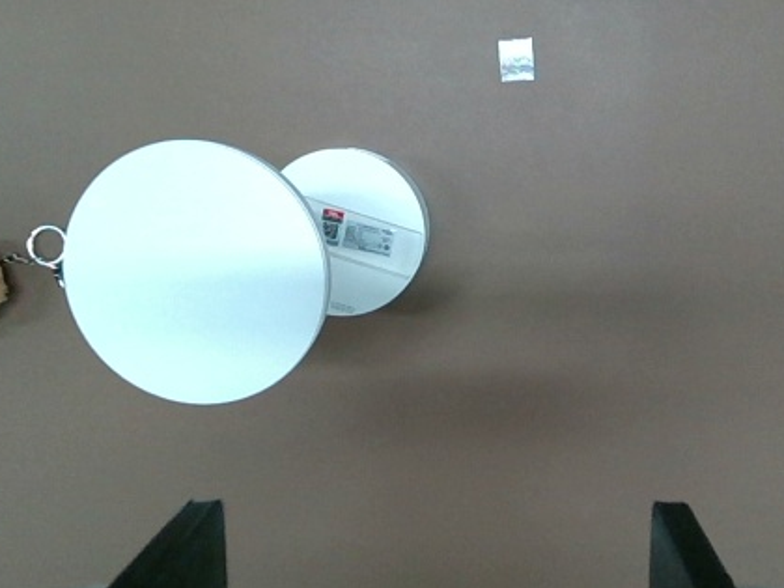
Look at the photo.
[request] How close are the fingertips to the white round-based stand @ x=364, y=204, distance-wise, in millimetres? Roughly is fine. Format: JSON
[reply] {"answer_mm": 355}
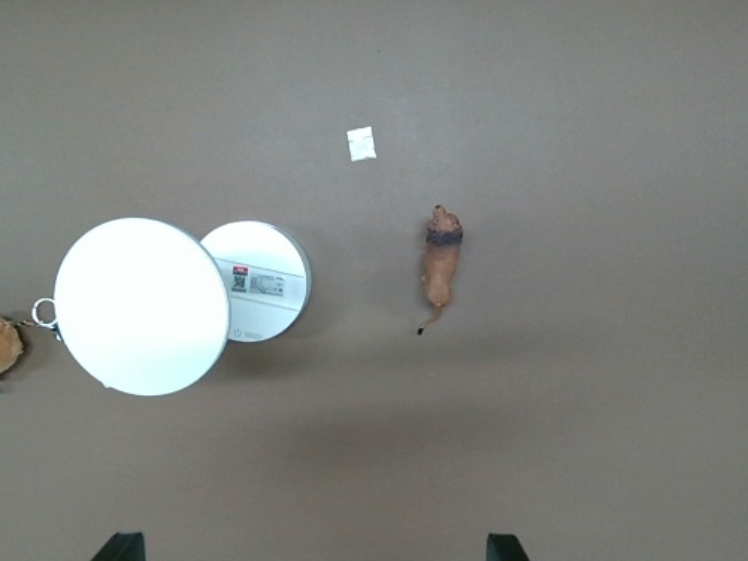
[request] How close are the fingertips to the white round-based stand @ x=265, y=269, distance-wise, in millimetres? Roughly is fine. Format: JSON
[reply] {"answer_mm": 421}
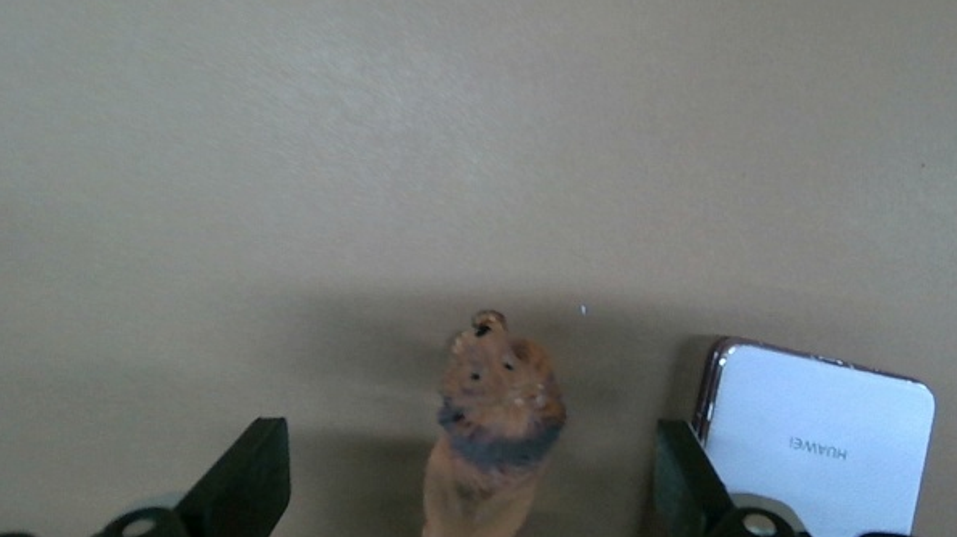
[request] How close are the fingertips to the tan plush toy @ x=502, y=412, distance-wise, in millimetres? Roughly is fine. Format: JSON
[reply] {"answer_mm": 14}
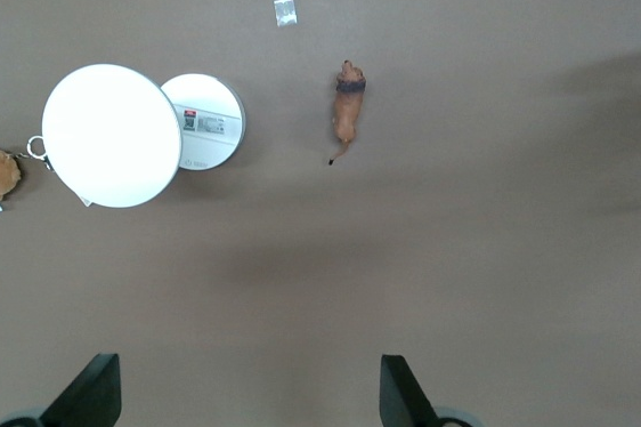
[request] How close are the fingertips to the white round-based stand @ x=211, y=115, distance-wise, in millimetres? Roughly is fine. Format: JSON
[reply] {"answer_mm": 421}
